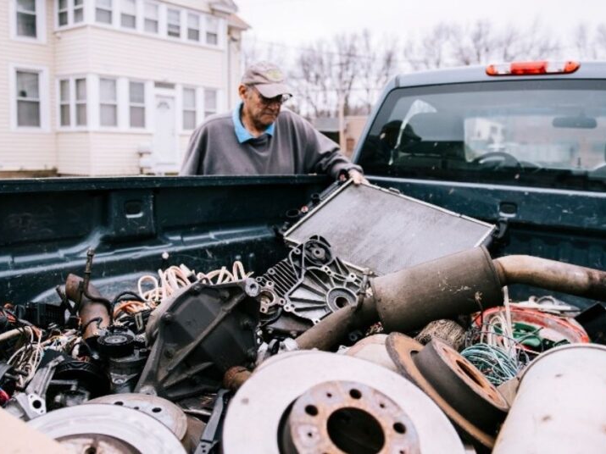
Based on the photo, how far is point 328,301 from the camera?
2.51 m

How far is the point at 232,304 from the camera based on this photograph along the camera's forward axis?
6.36 feet

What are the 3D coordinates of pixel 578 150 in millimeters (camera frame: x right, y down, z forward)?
(1483, -413, 3120)

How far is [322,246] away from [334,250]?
6.8 inches

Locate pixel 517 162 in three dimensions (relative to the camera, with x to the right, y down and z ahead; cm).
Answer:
(119, -36, 323)

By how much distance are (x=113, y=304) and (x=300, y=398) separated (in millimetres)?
1320

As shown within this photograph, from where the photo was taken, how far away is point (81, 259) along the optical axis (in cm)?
252

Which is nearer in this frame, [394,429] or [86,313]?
[394,429]

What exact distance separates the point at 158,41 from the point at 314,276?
1803cm

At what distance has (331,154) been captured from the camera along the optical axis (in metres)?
4.16

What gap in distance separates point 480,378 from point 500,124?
7.24 feet

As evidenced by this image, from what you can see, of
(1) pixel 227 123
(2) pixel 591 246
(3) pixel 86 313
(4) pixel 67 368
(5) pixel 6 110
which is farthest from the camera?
(5) pixel 6 110

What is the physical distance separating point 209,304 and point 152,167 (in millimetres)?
17747

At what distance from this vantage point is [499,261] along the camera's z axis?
227cm

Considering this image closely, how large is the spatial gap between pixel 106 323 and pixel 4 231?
55cm

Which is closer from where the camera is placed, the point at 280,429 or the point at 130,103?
the point at 280,429

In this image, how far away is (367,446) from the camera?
55.7 inches

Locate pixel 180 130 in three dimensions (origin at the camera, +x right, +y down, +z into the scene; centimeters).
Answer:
(-409, -321, 1965)

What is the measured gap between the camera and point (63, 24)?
1765 cm

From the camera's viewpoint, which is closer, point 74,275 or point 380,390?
point 380,390

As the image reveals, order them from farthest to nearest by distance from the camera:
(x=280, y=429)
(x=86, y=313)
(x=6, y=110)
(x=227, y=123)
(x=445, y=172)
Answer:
(x=6, y=110) > (x=227, y=123) > (x=445, y=172) > (x=86, y=313) > (x=280, y=429)

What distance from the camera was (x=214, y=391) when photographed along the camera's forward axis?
189cm

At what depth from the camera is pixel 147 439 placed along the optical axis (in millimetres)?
1380
